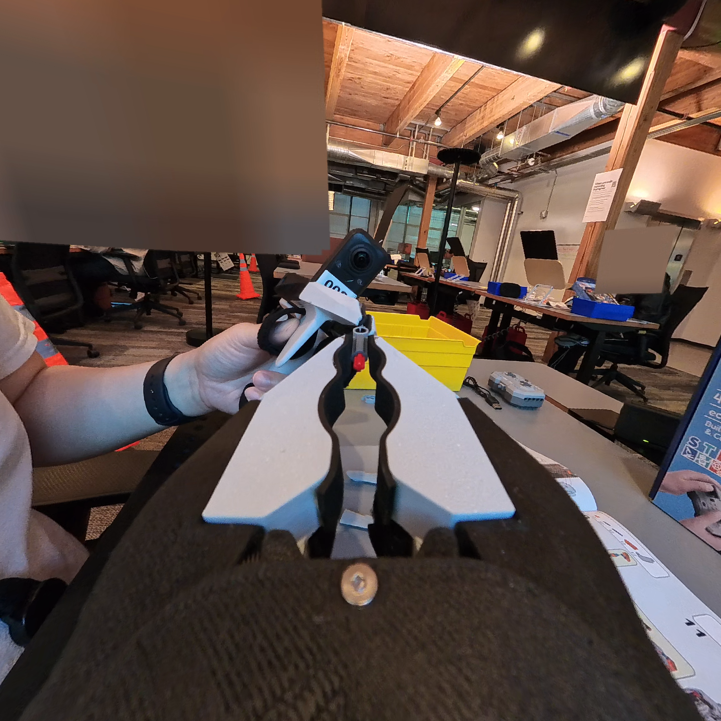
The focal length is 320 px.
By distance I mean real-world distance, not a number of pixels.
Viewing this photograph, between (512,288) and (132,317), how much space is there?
12.330 ft

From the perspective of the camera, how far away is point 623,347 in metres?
2.529

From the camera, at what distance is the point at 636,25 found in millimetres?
2442

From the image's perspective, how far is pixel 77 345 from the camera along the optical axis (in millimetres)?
2259

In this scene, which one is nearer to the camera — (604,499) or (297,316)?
(297,316)

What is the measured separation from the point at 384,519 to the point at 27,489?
270 millimetres

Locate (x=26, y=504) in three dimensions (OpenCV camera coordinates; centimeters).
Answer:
(-23.6, 10.1, 22.8)

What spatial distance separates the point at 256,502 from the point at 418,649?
0.129ft

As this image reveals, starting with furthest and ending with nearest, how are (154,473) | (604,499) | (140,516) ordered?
1. (604,499)
2. (154,473)
3. (140,516)

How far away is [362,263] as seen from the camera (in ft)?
0.982

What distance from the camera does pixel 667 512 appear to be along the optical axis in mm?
327

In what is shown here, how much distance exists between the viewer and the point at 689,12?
8.038 ft

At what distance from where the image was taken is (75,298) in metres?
2.149

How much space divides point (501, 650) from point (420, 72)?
6157 mm

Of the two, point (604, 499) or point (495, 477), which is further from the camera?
point (604, 499)

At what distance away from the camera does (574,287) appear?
223.2cm

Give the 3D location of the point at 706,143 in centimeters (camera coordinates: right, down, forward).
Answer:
(546.1, -343.9, 490.5)

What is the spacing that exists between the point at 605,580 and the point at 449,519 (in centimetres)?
2.7

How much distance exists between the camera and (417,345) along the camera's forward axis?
1.734 feet

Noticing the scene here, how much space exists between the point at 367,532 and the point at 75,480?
0.387 metres

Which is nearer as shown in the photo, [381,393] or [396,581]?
[396,581]

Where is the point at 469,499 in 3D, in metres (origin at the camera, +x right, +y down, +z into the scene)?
(0.023, 0.029, 0.066)

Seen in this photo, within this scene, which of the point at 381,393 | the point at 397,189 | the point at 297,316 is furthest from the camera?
the point at 397,189
